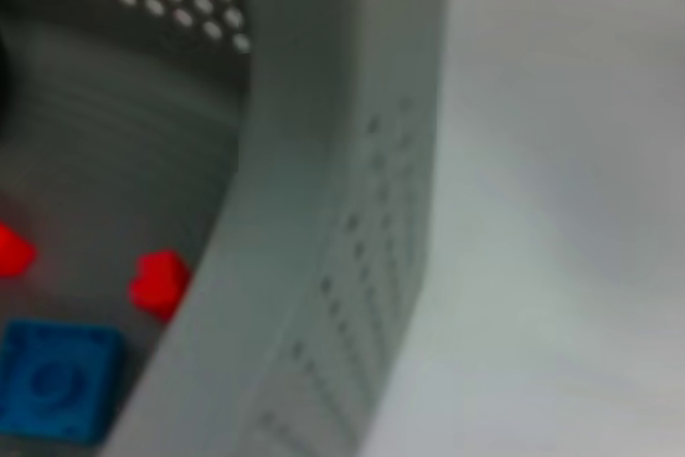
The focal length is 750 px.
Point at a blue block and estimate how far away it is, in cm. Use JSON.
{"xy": [56, 381], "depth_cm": 21.9}
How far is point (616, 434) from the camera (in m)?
0.22
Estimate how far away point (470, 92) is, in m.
0.26
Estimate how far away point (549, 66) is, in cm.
26.1
